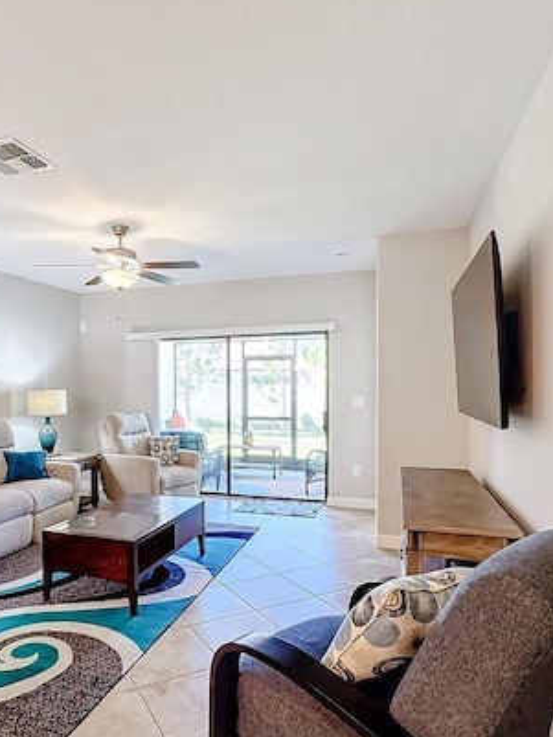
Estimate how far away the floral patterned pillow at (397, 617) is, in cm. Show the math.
Opposite edges: (321, 663), (472, 569)
True span ≈ 45.5 cm
Apparent span = √((472 - 321)² + (663 - 569)²) = 178 px
Focal length ≈ 530 px
Depth = focal length · true span / apparent span = 530 · 45.5 / 178 = 135.5 cm
